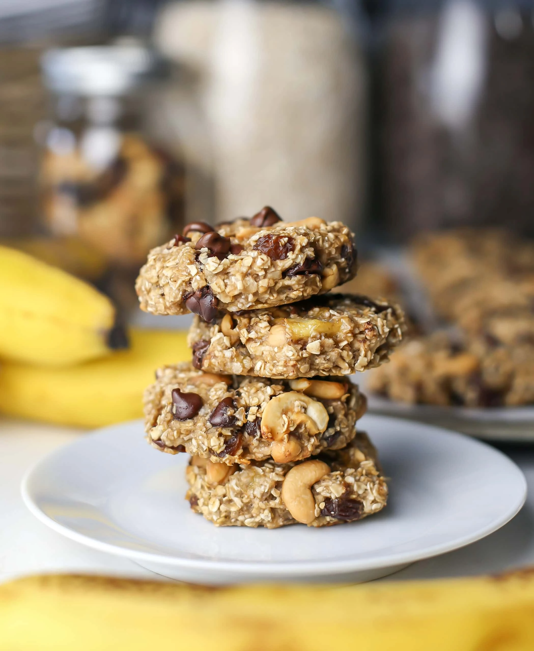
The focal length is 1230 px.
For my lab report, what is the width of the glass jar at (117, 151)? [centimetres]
About 9.7 centimetres, judging by the image.
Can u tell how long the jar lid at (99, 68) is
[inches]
About 2.8 inches.
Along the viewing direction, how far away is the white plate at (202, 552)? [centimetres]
About 37.2 centimetres.
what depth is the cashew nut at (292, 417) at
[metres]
Maybe 0.387 metres.
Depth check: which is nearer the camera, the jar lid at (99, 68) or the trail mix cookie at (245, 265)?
The trail mix cookie is the nearer one.
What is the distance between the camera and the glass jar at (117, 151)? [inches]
The camera is 28.2 inches from the glass jar at (117, 151).
